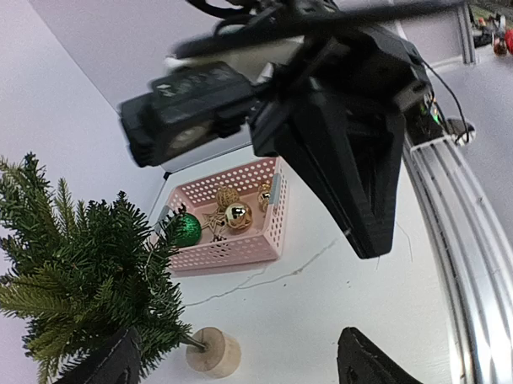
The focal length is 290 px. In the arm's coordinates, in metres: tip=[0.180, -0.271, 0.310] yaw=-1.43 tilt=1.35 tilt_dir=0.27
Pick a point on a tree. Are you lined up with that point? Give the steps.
Tree: pixel (89, 277)
Spot straight below the gripper: below the picture
Error right in the picture ≈ -0.157 m
Error up in the picture ≈ 0.083 m
Picture right, in the arm's axes = (cos(yaw), sin(yaw)) = (cos(-1.43), sin(-1.43)) = (0.140, -0.990)
Picture up, in the arm's axes = (-sin(yaw), cos(yaw)) = (0.990, 0.140)
Move = error right × picture right + error up × picture up = -0.157 × (0.140, -0.990) + 0.083 × (0.990, 0.140) = (0.060, 0.167) m
Goal = tip + move = (0.180, -0.271) + (0.060, 0.167) = (0.240, -0.104) m
Length of the move = √(0.060² + 0.167²) = 0.177 m
Lined up (within 0.02 m)? 0.177 ≥ 0.02, so no
